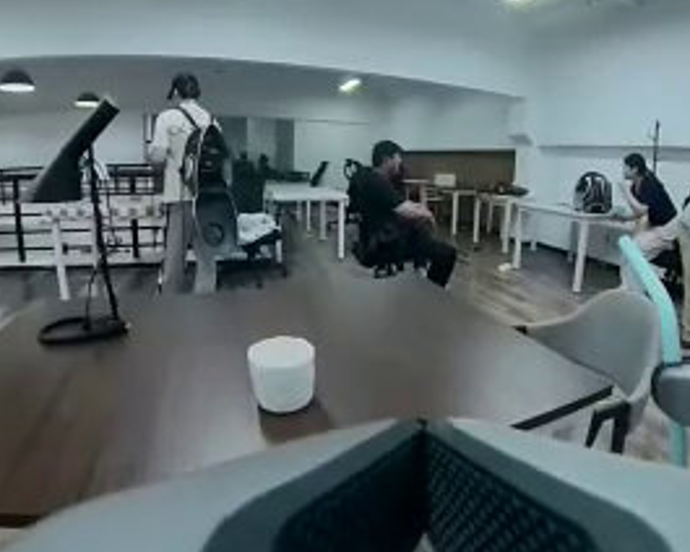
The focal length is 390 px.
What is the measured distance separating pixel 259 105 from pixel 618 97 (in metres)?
4.54

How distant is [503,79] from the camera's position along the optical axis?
4.12 meters

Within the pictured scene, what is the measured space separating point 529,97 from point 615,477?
524.6 cm

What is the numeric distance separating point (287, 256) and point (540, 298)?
254.8cm

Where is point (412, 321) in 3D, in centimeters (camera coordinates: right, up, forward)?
(15.7, -11.0, 92.3)

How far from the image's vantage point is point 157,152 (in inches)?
94.99

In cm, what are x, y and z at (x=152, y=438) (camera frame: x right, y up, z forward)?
(-27.5, -23.2, 53.6)

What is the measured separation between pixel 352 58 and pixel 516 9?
220.9cm

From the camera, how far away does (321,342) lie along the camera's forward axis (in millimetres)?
833

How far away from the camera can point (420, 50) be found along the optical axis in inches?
151.12

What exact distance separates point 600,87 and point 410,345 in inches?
161.80

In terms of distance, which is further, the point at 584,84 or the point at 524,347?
the point at 584,84

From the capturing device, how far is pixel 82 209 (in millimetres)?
2750

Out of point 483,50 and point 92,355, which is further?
point 483,50

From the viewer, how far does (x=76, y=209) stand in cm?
273.7

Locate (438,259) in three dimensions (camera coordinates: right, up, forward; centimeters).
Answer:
(66.3, 11.4, 274.3)

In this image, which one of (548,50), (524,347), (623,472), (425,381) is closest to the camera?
(623,472)

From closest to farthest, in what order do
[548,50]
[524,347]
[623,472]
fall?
[623,472] < [524,347] < [548,50]

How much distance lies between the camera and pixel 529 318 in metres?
2.67

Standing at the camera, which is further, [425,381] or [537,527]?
[425,381]

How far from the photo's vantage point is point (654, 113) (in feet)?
9.17

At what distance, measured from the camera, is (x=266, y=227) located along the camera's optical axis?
11.321ft

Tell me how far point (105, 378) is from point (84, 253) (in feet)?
11.98
